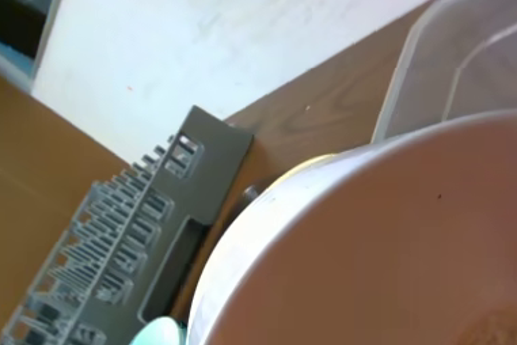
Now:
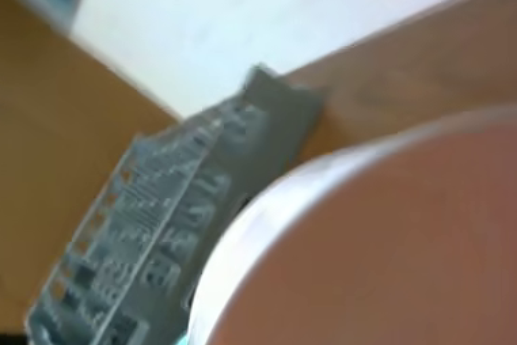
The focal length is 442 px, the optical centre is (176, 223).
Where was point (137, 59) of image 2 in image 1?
[94, 111]
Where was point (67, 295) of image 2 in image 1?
[30, 333]
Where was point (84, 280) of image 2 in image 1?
[48, 317]
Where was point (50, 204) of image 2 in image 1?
[13, 250]
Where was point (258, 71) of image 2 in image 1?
[195, 111]
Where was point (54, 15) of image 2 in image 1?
[17, 75]
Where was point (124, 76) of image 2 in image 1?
[83, 129]
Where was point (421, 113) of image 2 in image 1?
[324, 134]
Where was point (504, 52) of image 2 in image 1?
[378, 83]
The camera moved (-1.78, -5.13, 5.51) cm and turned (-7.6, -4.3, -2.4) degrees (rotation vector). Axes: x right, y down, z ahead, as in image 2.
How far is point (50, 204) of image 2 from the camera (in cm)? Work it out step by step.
In image 1: (13, 250)
Lens distortion: small
With the camera's turn undone = (13, 250) rotated by (7.6, 4.3, 2.4) degrees = (50, 185)
Parallax in y = 185 - 204 = -19 px
Pixels from centre = 185 - 223 = -38 px
Depth = (focal length * move down - pixels from centre * move ahead) / parallax = (442 * (-5.13) - (-38) * 5.51) / (-19) = (-2267.46 - (-209.38)) / (-19) = -2058.08 / (-19) = 108.3 cm
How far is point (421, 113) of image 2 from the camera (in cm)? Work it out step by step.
In image 1: (324, 134)
Lens distortion: small
With the camera's turn undone = (324, 134) rotated by (7.6, 4.3, 2.4) degrees = (373, 75)
Parallax in x = 373 - 421 = -48 px
Pixels from centre = 373 - 176 = 197 px
Depth = (focal length * move right - pixels from centre * move ahead) / parallax = (442 * (-1.78) - 197 * 5.51) / (-48) = (-786.76 - 1085.47) / (-48) = -1872.23 / (-48) = 39.0 cm
